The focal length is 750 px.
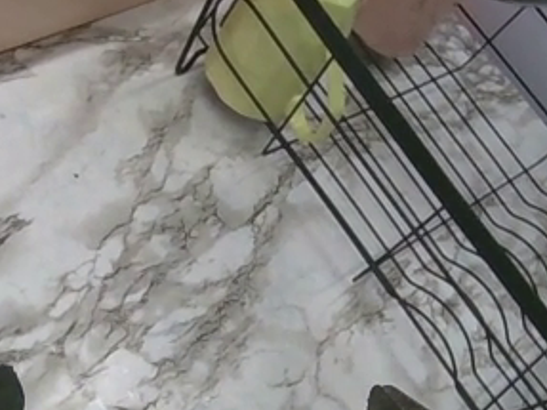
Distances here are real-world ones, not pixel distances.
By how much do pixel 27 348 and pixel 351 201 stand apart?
11.62 inches

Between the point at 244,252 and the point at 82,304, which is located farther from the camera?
the point at 244,252

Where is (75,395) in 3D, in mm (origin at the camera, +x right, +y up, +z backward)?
(-118, -113, -426)

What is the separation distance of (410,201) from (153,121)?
234 mm

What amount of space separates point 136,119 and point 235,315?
165 mm

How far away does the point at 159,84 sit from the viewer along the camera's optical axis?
588 millimetres

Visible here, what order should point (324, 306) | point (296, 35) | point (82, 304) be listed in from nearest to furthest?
point (82, 304)
point (296, 35)
point (324, 306)

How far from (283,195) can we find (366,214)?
0.078 metres

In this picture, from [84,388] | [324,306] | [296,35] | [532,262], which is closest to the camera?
[84,388]

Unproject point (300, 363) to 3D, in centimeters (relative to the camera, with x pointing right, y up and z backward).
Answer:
(1.8, -11.1, -51.6)

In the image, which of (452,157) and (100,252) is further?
(452,157)

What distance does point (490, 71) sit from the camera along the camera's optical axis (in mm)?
824

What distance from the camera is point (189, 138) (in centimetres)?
57.4

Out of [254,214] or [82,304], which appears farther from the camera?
[254,214]

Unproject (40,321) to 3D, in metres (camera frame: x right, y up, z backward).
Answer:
(-0.142, -0.070, -0.441)

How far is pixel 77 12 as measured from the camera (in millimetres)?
551

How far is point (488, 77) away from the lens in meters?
0.816

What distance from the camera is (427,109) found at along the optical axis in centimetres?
73.7

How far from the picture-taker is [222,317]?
504mm

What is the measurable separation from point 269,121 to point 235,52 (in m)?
0.053

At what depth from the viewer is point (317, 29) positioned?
47.3 cm

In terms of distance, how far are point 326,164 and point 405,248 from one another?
0.095m

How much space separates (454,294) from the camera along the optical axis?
0.627 meters
